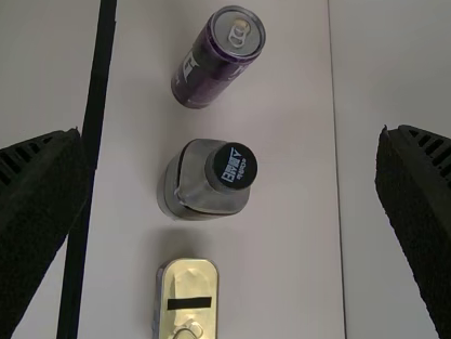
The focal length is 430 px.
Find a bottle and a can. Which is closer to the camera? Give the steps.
Bottle: pixel (204, 183), depth ≈ 35.0 cm
Can: pixel (231, 39), depth ≈ 38.9 cm
Compare the depths: 35.0 < 38.9
Closer: bottle
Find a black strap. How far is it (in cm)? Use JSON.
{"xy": [73, 281], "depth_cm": 41.0}
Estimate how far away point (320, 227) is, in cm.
53.8
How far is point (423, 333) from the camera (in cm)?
41.1
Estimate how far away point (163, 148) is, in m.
0.48
